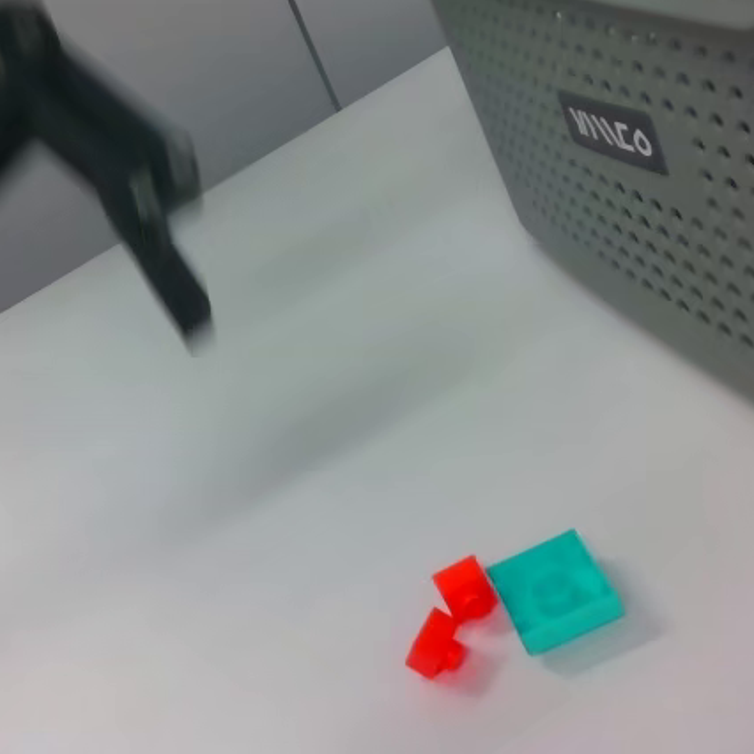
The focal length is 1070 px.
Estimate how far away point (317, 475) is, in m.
0.445
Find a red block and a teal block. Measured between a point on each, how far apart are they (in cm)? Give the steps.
Red block: at (464, 584), depth ≈ 34.6 cm
Teal block: at (554, 590), depth ≈ 33.4 cm
Difference in the image plane ≈ 2.6 cm
Depth difference = 34.6 - 33.4 = 1.2 cm
Straight-line distance = √(difference in the image plane² + depth difference²) = √(2.6² + 1.2²) = 2.9 cm
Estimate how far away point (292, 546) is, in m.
0.418
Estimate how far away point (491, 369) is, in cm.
44.8
